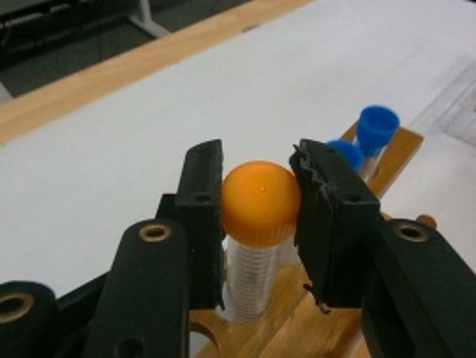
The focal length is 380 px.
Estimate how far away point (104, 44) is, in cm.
175.1
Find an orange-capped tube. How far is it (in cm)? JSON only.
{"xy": [261, 196], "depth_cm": 8.6}
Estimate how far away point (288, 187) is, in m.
0.089
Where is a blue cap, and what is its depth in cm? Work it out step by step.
Pixel: (378, 126)
Endpoints: (361, 115), (387, 141)
Span in pixels = sqrt((387 - 361)^2 + (141 - 115)^2) = 37 px
Physical span: about 1.5 cm
Depth = focal length * physical span / span in pixels = 380 * 1.5 / 37 = 15.4 cm
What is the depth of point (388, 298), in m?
0.067
